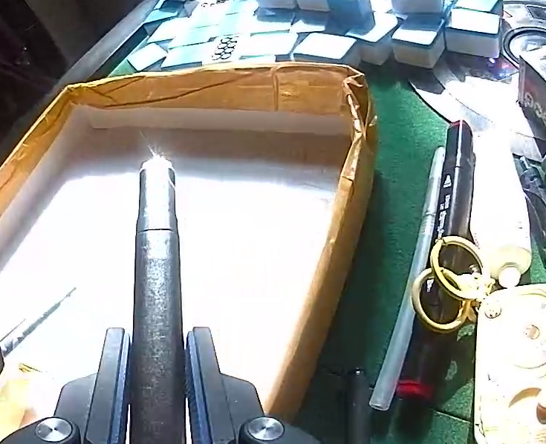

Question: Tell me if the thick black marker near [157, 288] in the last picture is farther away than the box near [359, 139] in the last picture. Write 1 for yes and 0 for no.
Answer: 0

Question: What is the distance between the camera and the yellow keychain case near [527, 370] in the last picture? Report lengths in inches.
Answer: 5.7

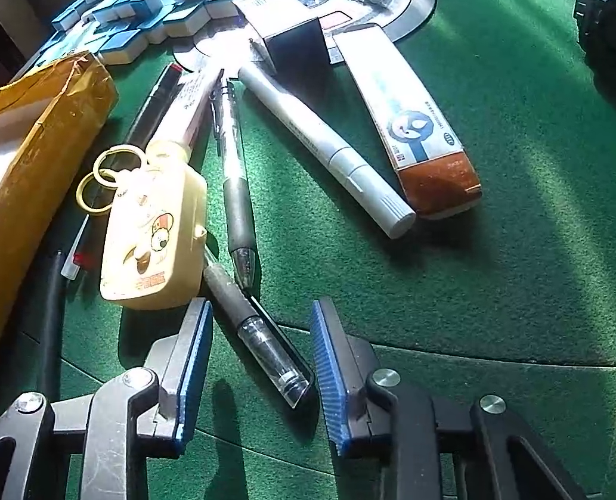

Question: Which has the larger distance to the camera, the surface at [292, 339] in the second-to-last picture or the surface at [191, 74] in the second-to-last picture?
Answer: surface at [191, 74] in the second-to-last picture

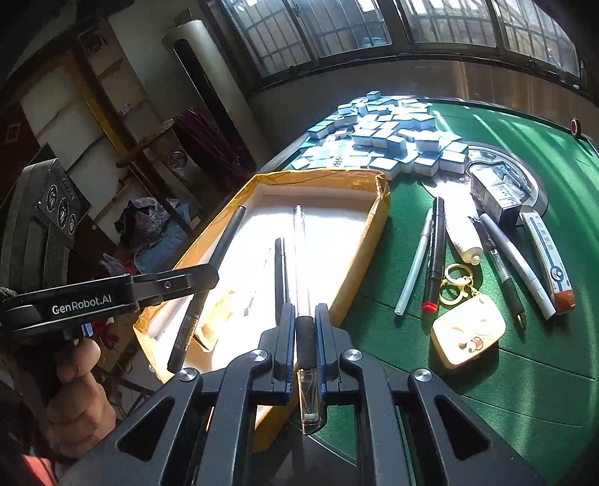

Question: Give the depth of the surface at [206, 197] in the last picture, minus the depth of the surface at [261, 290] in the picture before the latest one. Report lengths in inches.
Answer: 36.0

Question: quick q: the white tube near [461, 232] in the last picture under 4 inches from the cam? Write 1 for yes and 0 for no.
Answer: 0

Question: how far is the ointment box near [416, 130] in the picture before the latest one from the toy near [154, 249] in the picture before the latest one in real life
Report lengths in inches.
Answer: 4.6

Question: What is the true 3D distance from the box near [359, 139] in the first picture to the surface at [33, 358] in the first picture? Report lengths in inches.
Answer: 7.7

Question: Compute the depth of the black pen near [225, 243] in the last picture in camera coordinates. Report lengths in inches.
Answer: 6.8

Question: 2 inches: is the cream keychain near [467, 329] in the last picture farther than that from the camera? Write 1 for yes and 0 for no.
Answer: 1

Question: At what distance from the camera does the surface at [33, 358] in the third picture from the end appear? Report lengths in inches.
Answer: 8.3

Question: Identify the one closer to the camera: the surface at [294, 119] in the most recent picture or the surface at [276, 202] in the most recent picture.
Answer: surface at [276, 202] in the most recent picture

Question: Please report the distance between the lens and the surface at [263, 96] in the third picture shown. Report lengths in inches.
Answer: 61.2

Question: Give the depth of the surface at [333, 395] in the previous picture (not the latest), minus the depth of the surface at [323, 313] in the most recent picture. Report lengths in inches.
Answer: -1.0

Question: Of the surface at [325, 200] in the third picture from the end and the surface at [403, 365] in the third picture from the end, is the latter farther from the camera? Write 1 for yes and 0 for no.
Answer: 0

